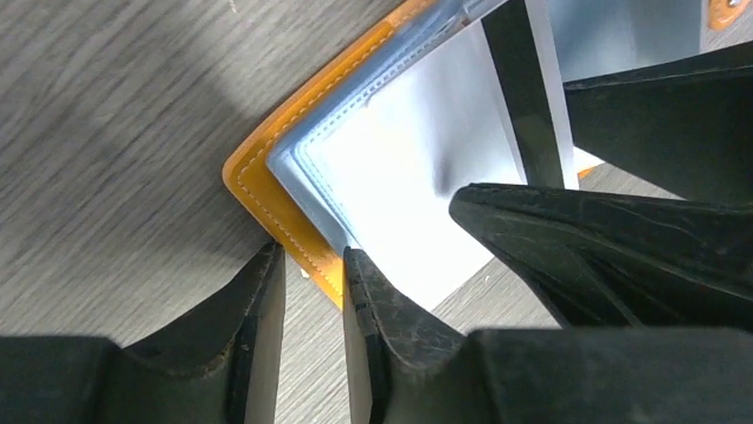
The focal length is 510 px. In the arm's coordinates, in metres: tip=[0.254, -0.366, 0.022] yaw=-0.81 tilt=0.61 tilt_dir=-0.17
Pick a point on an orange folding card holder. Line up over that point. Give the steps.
Orange folding card holder: at (255, 187)
Where the gripper would land: (308, 252)
Offset right in the picture ≈ -0.015 m
Offset up in the picture ≈ 0.027 m
Picture right, in the arm's axes = (cos(yaw), sin(yaw)) = (cos(-0.81), sin(-0.81)) = (0.689, -0.724)
Picture up, in the arm's axes = (-sin(yaw), cos(yaw)) = (0.724, 0.689)
Move = offset right · picture right + offset up · picture up = -0.015 · (0.689, -0.724) + 0.027 · (0.724, 0.689) = (0.009, 0.029) m
Goal = tip + move = (0.254, -0.366) + (0.009, 0.029) = (0.263, -0.337) m
Distance to move = √(0.009² + 0.029²) = 0.030 m
Already lined up (within 0.02 m)? 0.030 ≥ 0.02, so no
